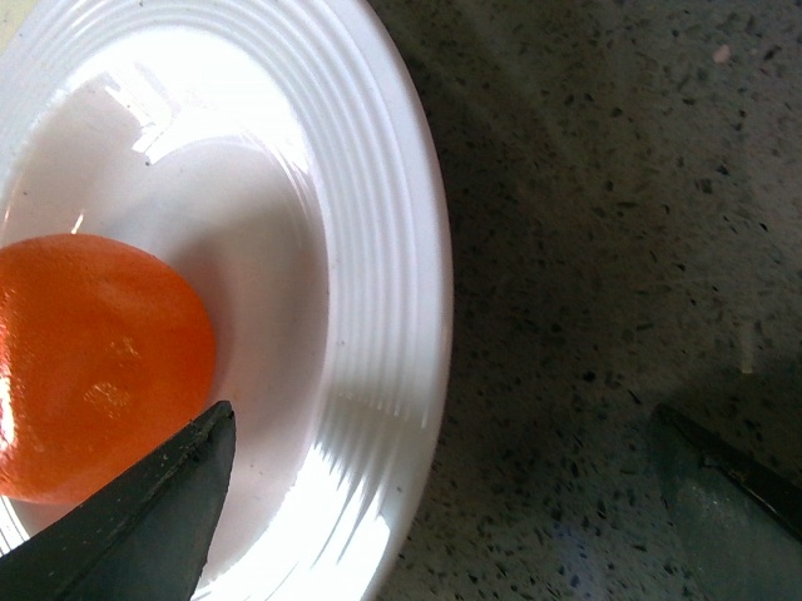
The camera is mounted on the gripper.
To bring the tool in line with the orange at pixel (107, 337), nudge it left.
